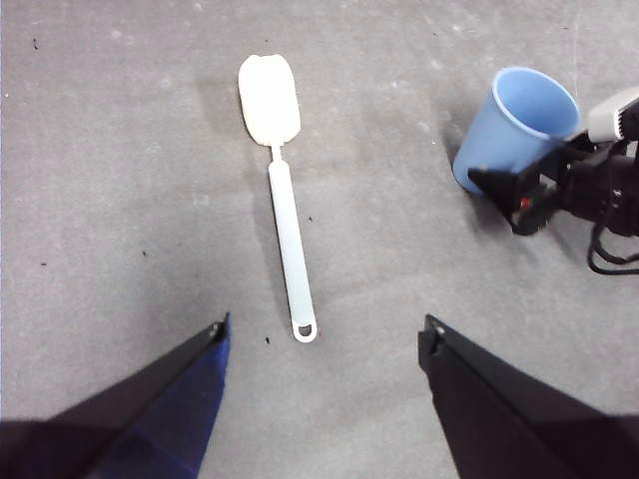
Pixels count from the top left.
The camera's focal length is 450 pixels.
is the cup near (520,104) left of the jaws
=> No
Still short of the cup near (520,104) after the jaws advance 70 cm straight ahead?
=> No
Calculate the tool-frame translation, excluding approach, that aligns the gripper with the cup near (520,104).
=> Right 18.1 cm, up 4.2 cm
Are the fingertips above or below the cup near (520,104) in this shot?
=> Below
